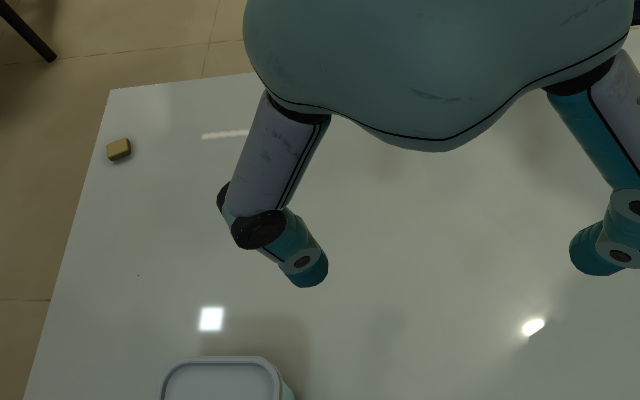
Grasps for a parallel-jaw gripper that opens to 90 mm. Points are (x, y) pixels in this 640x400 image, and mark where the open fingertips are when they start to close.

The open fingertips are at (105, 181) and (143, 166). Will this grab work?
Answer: No

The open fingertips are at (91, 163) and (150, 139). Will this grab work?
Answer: Yes

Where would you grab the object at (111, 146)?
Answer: [[119, 136], [122, 165]]

